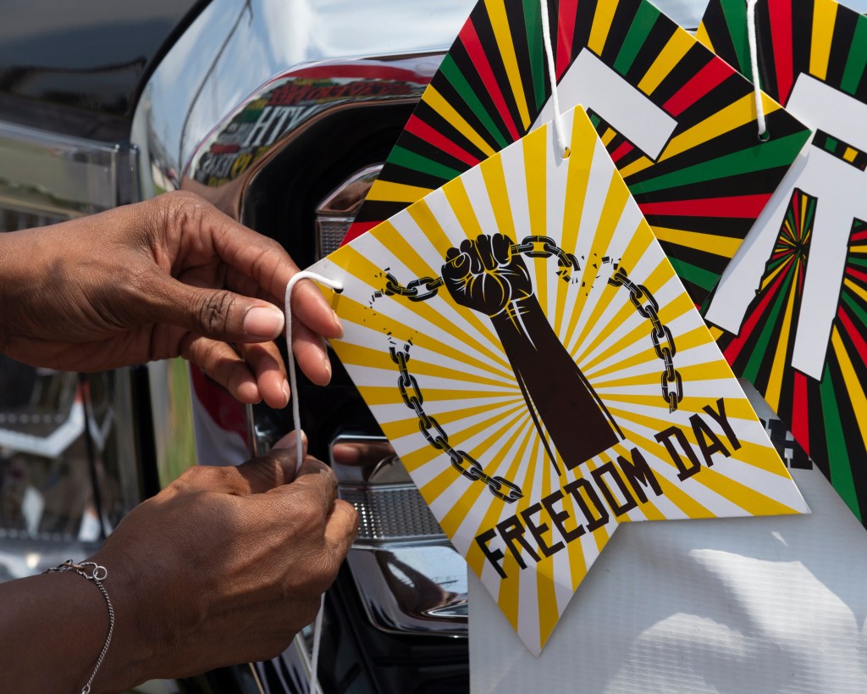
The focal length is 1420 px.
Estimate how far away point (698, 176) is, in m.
0.65
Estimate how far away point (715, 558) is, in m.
0.68
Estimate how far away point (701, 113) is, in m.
0.65
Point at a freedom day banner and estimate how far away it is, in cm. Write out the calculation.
Location: (544, 369)
Endpoints: (436, 191), (636, 517)
Size in the image = √((636 - 436)² + (517 - 191)²) = 382 px
Real size ≈ 18.4 cm
Distance from the camera = focal length · real size / size in the image = 1420 · 18.4 / 382 = 68.4 cm
